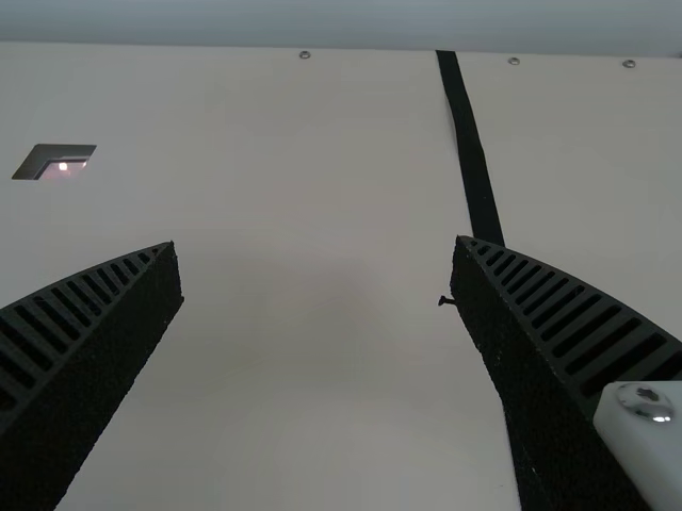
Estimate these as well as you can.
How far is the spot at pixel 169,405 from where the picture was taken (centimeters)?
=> 26.0 cm.
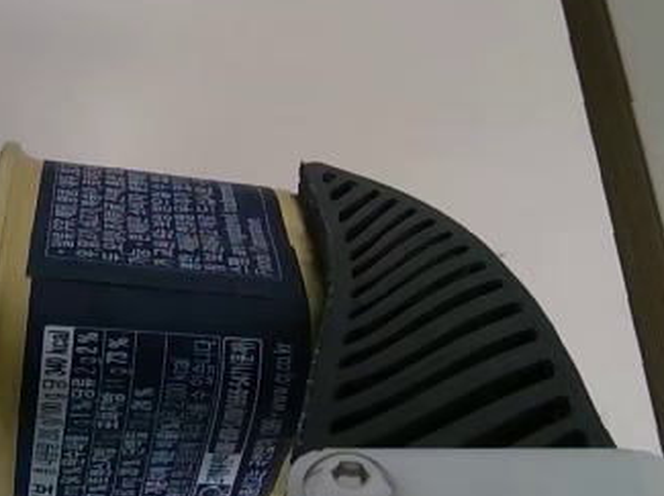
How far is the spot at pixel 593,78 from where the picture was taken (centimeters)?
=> 34.6 cm.
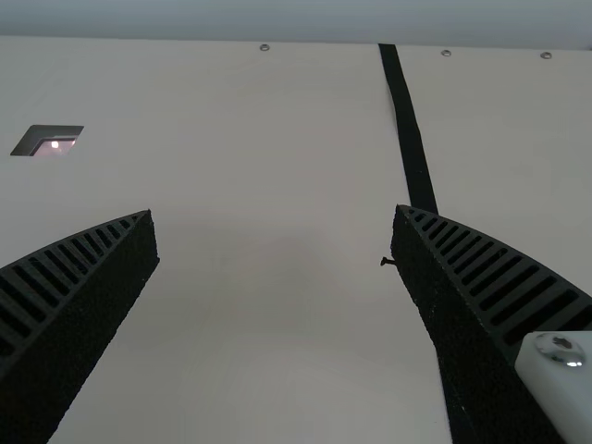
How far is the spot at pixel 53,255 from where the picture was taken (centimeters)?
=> 8.9 cm.
